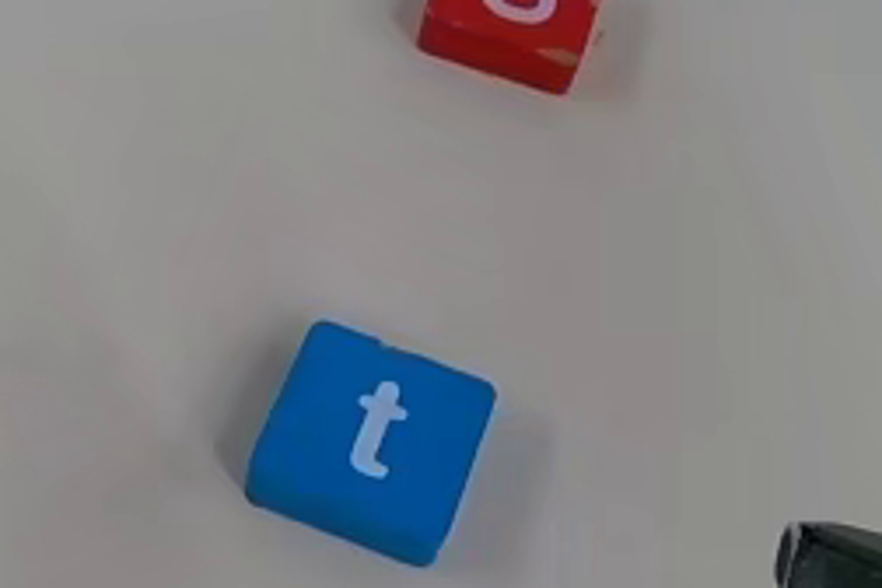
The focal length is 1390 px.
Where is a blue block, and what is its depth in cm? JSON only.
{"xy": [365, 449], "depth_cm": 21.3}
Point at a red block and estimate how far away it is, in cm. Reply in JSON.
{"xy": [516, 1], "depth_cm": 26.4}
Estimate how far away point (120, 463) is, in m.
0.219
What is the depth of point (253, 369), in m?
0.232
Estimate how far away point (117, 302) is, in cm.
23.4
